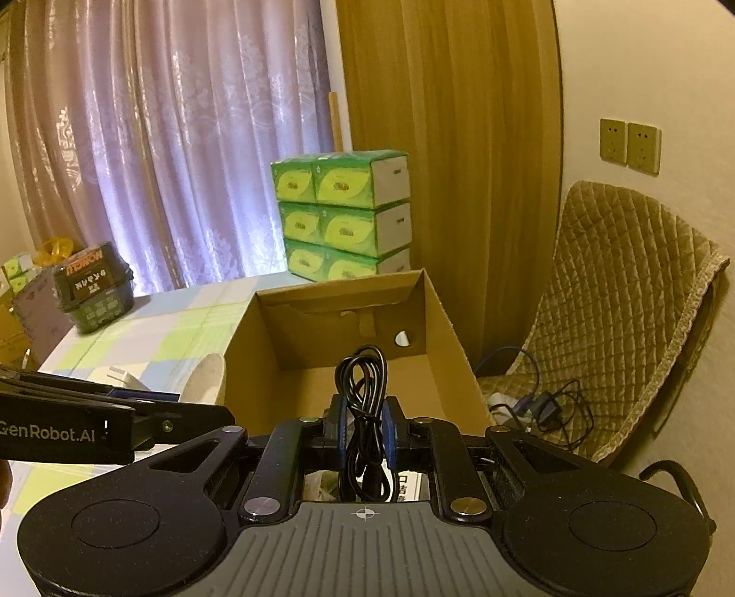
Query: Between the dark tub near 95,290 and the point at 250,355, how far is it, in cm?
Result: The distance is about 51.9 centimeters.
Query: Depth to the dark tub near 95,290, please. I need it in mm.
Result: 597 millimeters from the camera.
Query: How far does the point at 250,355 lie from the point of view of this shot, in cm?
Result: About 36.6 centimeters from the camera.
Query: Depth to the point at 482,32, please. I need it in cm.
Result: That's 55.2 centimeters.
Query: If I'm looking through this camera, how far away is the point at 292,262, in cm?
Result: About 72.4 centimeters from the camera.
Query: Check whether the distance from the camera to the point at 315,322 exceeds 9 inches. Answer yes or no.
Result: yes
